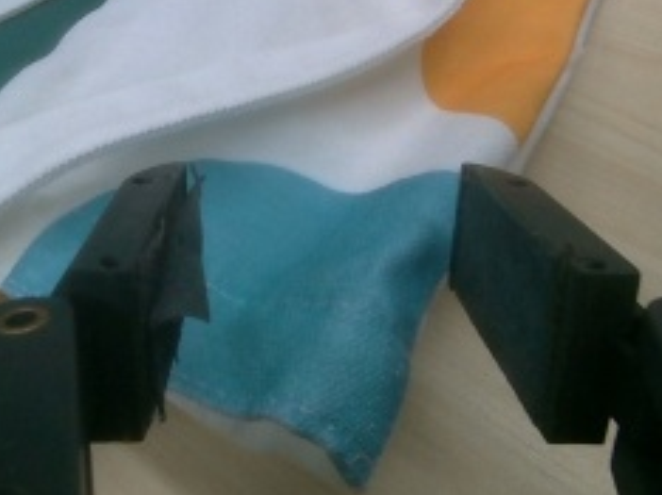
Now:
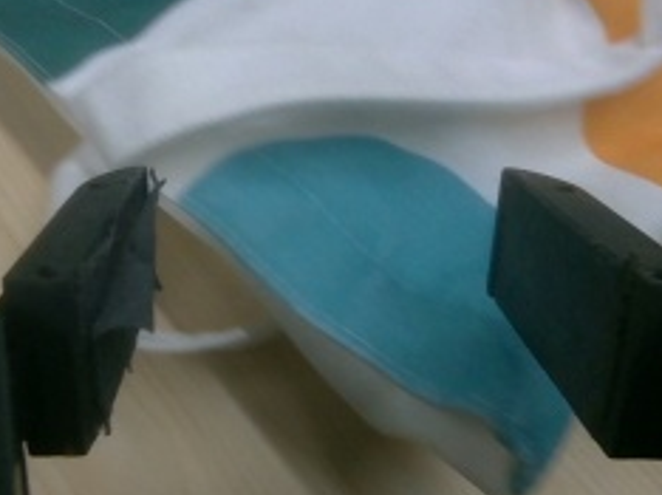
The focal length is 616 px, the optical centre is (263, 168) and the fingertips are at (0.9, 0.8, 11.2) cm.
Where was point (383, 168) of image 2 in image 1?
[205, 188]
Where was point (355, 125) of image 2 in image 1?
[171, 155]
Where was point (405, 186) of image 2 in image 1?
[237, 198]
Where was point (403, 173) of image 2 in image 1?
[234, 186]
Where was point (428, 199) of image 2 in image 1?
[264, 204]
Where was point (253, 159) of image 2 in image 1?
[74, 221]
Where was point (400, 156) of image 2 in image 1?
[230, 170]
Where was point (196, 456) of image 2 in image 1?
out of view
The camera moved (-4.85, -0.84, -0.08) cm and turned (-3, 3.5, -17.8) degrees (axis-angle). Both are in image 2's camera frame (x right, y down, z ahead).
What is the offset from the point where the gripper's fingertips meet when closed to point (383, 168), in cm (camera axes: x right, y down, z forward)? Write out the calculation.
Same point in image 1: (205, 188)
Lens distortion: small
With the camera's turn undone = (205, 188) rotated by (3, -3.5, 17.8) degrees = (169, 132)
Parallax in x = 169 - 383 = -214 px
Pixels from centre = 169 - 263 = -94 px
Depth = (focal length · move right - pixels from centre · move ahead) / parallax = (616 · (-4.85) - (-94) · (-0.08)) / (-214) = (-2987.6 - 7.52) / (-214) = -2995.12 / (-214) = 14.0 cm
Right of the camera = (x - centre x) · depth / focal length = (383 - 263) · 14.0 / 616 = 2.7 cm
Down from the camera = (y - centre y) · depth / focal length = (168 - 168) · 14.0 / 616 = 0.0 cm
Offset = (right, down, depth) - fingertips = (2.7, 0.0, 14.0) - (0.9, 0.8, 11.2) = (1.8, -0.8, 2.8) cm
If I closed now, would that point be between the fingertips? no
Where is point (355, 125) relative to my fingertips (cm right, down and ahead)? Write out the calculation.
Same point in image 1: (171, 155)
Lens distortion: small
With the camera's turn undone = (171, 155) rotated by (3, -3.5, 17.8) degrees = (146, 89)
Parallax in x = 146 - 355 = -209 px
Pixels from centre = 146 - 263 = -117 px
Depth = (focal length · move right - pixels from centre · move ahead) / parallax = (616 · (-4.85) - (-117) · (-0.08)) / (-209) = (-2987.6 - 9.36) / (-209) = -2996.96 / (-209) = 14.3 cm
Right of the camera = (x - centre x) · depth / focal length = (355 - 263) · 14.3 / 616 = 2.1 cm
Down from the camera = (y - centre y) · depth / focal length = (125 - 168) · 14.3 / 616 = -1.0 cm
Offset = (right, down, depth) - fingertips = (2.1, -1.0, 14.3) - (0.9, 0.8, 11.2) = (1.2, -1.8, 3.1) cm
If I closed now, would that point be between the fingertips? no
